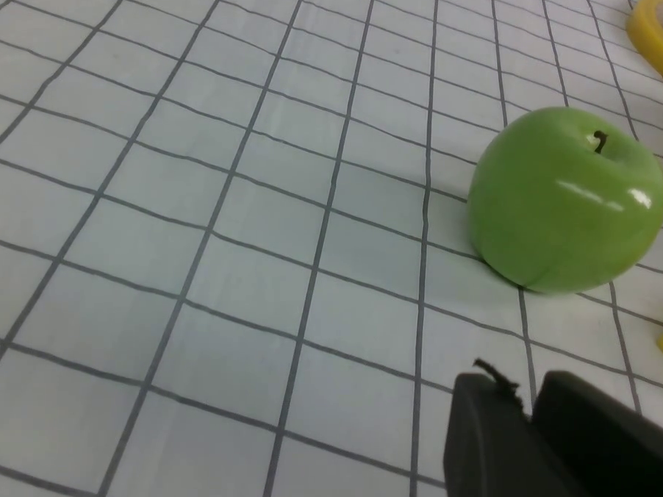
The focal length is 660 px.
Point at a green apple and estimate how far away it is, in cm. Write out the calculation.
Position in the image: (568, 191)
Opposite edges: (517, 283), (611, 125)
Apparent span = sqrt((611 - 517)^2 + (283 - 125)^2) = 184 px
Physical span: about 7.6 cm
Distance = focal length * physical span / apparent span = 660 * 7.6 / 184 = 27.3 cm
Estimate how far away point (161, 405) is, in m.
0.218
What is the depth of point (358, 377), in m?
0.246
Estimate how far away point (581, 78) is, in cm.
47.1
